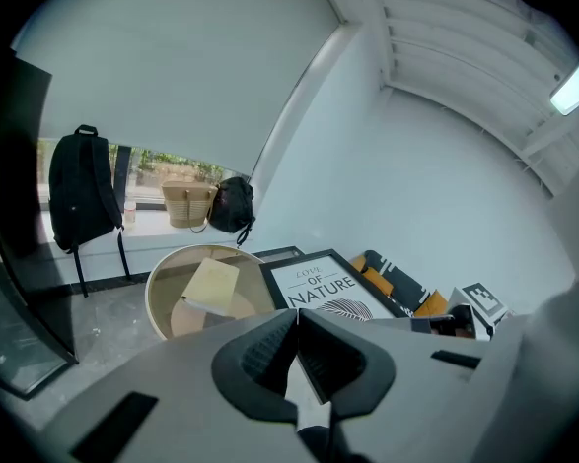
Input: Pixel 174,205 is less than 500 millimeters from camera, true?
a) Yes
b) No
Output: b
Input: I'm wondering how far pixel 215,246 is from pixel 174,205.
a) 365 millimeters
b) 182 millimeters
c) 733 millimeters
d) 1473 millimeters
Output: a
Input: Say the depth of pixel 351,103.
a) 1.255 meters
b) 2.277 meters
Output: a
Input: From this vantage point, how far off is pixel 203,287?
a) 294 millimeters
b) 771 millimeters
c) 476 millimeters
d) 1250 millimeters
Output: c
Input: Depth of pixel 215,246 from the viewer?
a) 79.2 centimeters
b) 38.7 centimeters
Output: a
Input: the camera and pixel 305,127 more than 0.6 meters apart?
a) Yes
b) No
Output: a
